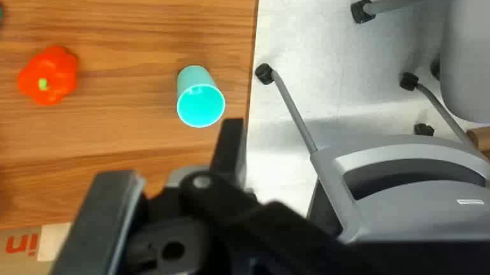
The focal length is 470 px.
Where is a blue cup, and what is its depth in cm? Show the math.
Location: (201, 101)
Opposite edges: (177, 96), (223, 96)
Span in the image = 223 − 177 = 46 px
Actual span ≈ 4.5 cm
Distance = focal length × actual span / span in the image = 470 × 4.5 / 46 = 46.0 cm
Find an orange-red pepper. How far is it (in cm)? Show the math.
Location: (48, 74)
Opposite edges: (32, 98), (70, 53)
Span in the image = √((70 − 32)² + (98 − 53)²) = 59 px
Actual span ≈ 5.5 cm
Distance = focal length × actual span / span in the image = 470 × 5.5 / 59 = 43.8 cm
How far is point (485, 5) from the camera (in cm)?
87.1
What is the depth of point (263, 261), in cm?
8.8
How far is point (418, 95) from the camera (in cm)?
155.4
